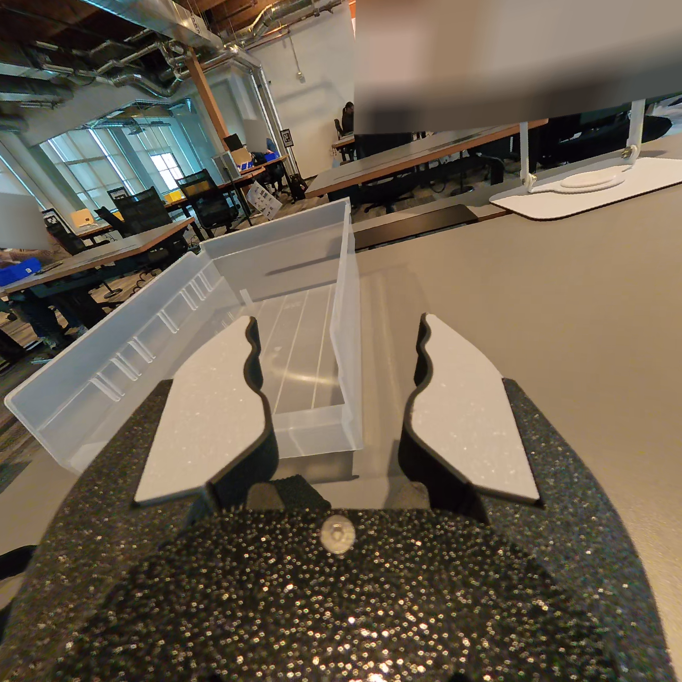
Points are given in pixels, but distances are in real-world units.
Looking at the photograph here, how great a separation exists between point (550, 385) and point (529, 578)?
0.609 feet

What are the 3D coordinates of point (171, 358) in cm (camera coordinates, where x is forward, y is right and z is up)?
(29.2, -17.3, -1.8)

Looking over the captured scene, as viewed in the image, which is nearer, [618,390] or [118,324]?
[618,390]

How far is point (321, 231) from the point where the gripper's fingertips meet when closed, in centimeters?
26.0

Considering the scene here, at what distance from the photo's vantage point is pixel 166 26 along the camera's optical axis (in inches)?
152.44

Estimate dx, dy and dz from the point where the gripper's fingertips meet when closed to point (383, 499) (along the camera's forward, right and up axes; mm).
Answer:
(23, 25, -103)

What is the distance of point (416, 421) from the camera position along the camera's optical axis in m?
0.07

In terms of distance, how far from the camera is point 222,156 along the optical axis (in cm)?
342.9

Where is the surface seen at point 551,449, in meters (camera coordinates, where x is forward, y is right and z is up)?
(0.067, 0.049, -0.025)

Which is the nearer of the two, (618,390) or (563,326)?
(618,390)

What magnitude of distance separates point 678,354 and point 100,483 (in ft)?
0.97

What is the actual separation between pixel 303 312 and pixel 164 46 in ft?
23.02

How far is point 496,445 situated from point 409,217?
55.5 centimetres

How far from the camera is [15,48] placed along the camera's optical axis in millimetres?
4028

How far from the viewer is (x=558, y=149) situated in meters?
1.77

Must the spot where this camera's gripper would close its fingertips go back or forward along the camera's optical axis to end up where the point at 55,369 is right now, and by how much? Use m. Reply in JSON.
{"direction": "forward", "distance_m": 0.055}

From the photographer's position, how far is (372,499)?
16.8cm

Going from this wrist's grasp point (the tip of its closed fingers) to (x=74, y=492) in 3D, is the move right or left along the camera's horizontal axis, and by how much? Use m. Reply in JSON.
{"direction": "left", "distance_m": 0.054}

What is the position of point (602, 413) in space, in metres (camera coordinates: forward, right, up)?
(0.169, 0.154, -0.043)

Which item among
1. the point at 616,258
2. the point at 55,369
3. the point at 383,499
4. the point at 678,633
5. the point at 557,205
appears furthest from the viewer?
the point at 557,205

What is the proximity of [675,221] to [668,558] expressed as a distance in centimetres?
34.8

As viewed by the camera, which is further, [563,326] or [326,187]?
[326,187]

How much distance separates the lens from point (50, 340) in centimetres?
272.4

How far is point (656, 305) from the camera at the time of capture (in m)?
0.22

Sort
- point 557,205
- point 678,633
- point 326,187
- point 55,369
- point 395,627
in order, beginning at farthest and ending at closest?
point 326,187 → point 557,205 → point 55,369 → point 678,633 → point 395,627

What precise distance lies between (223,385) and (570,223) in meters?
0.45

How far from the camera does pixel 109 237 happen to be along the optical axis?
470.8 cm
